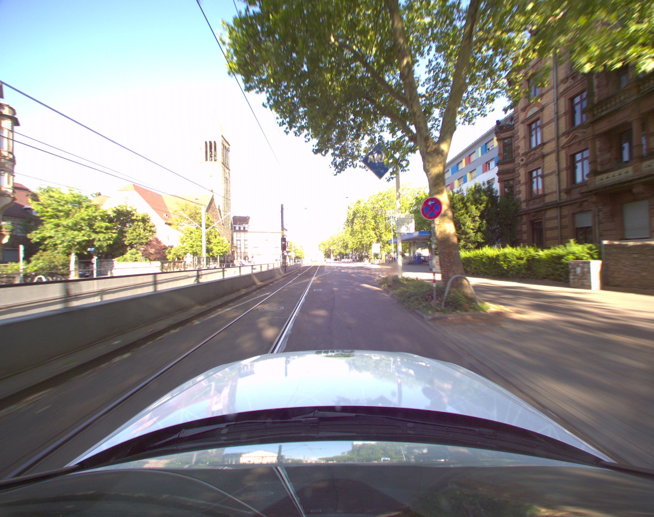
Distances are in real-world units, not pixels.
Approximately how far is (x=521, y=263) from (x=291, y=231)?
18973 mm

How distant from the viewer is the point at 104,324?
429 centimetres

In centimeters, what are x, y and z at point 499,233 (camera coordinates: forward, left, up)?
(1725, -1181, 161)

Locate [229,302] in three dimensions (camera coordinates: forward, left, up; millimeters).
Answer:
(8559, 3571, -1575)

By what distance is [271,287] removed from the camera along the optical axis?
14.0 meters

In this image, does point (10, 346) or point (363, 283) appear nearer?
point (10, 346)

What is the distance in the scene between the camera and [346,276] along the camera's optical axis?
2241 centimetres

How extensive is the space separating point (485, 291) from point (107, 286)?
18.6 m

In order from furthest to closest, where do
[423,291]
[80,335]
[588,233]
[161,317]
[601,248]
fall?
[588,233] → [601,248] → [423,291] → [161,317] → [80,335]

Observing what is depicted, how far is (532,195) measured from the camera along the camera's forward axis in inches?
720

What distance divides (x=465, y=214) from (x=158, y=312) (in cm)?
1756

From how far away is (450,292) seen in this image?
6942 mm

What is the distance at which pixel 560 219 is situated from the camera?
52.6 ft

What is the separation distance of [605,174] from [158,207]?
76.3m

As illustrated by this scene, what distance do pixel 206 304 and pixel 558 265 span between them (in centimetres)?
1371

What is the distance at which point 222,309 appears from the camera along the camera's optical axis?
781 centimetres

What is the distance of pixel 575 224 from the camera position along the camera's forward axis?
15.4 m

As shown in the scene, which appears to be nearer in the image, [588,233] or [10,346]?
[10,346]

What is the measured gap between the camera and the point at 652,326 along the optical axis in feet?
14.5

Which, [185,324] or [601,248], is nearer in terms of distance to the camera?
[185,324]

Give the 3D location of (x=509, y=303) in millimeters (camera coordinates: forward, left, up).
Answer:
(6898, -5020, -1299)

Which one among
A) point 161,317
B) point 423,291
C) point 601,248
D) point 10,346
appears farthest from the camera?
point 601,248

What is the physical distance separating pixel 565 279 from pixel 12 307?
71.1 ft
